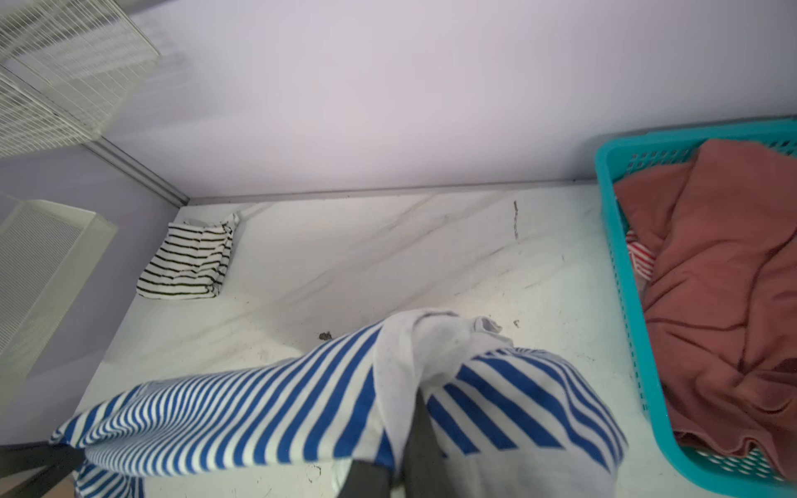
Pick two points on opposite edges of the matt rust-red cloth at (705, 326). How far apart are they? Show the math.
Actual span ≈ 30.7 cm
Edges: (705, 142), (705, 452)
Apparent span = 452 - 142 = 310 px
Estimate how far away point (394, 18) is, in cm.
32.3
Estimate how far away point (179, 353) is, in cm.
54.4
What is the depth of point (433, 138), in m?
0.466
